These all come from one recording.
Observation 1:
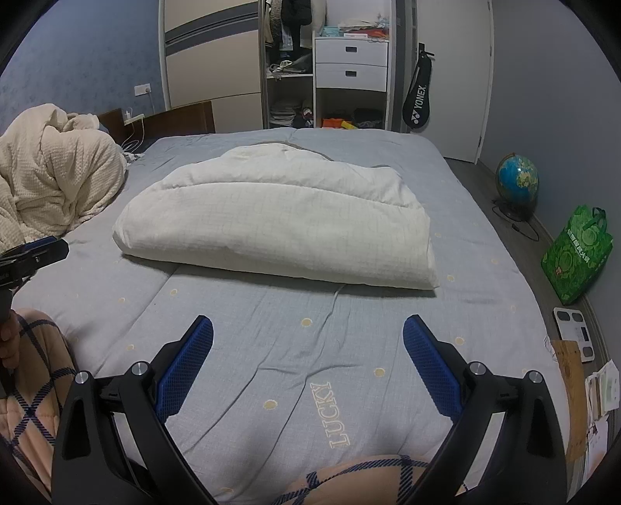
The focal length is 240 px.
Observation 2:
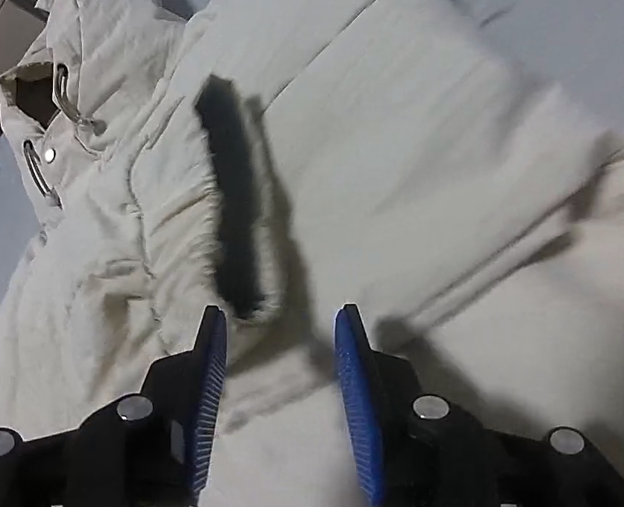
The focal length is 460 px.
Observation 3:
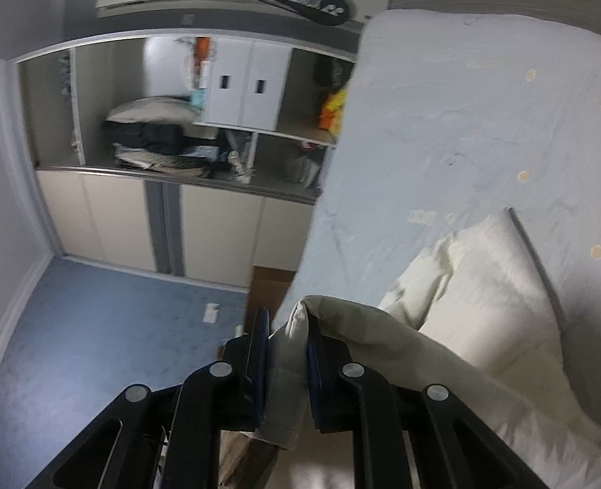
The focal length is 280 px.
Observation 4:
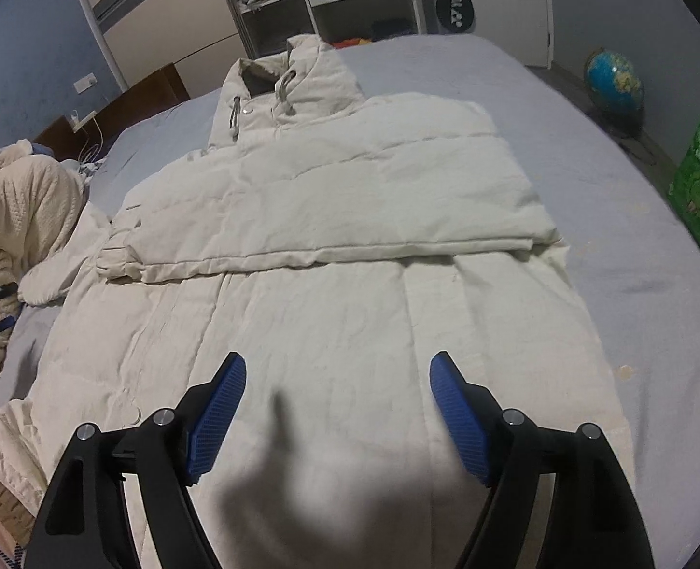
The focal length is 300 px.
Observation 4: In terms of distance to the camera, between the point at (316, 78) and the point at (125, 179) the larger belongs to the point at (125, 179).
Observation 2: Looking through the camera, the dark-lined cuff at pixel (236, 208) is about 7 inches away.
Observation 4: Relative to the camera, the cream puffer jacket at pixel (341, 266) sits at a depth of 8 inches.
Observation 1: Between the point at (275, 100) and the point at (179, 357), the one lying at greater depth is the point at (275, 100).
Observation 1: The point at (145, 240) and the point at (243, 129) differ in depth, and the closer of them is the point at (145, 240).
